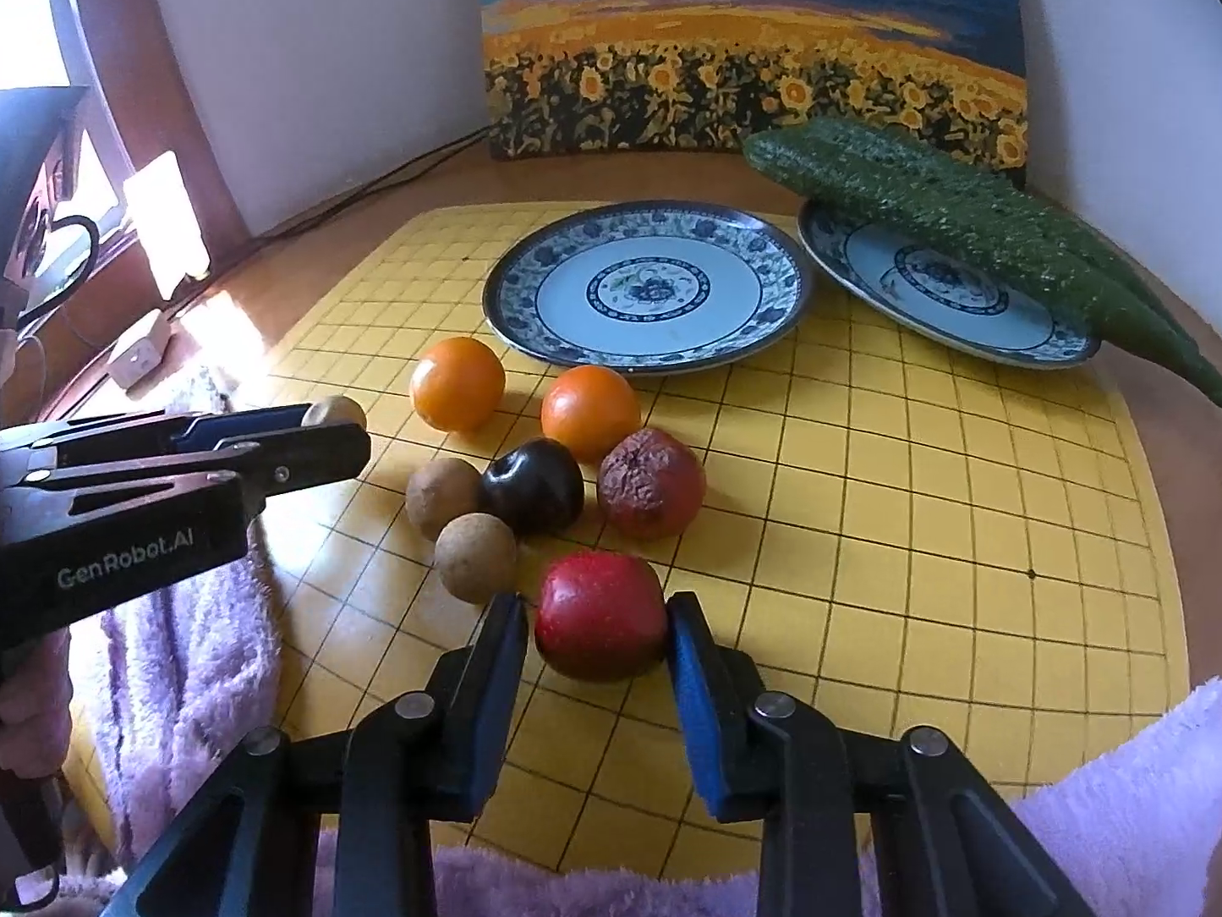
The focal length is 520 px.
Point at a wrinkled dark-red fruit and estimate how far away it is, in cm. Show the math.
Position in the image: (651, 483)
Edge pixels: (615, 528), (685, 446)
Size in the image = sqrt((685 - 615)^2 + (528 - 446)^2) = 108 px
True size: about 2.8 cm
Distance = focal length * true size / size in the image = 520 * 2.8 / 108 = 13.5 cm
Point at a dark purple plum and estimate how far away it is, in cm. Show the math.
Position in the image: (534, 485)
Edge pixels: (508, 452), (554, 536)
Size in the image = sqrt((554 - 508)^2 + (536 - 452)^2) = 96 px
True size: about 2.7 cm
Distance = focal length * true size / size in the image = 520 * 2.7 / 96 = 14.6 cm
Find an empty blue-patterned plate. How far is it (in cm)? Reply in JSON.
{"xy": [512, 321], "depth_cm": 21.1}
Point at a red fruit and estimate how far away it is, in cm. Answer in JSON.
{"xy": [600, 625], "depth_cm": 9.9}
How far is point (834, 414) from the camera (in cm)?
16.9
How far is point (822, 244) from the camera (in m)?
0.220
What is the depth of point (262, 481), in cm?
11.3
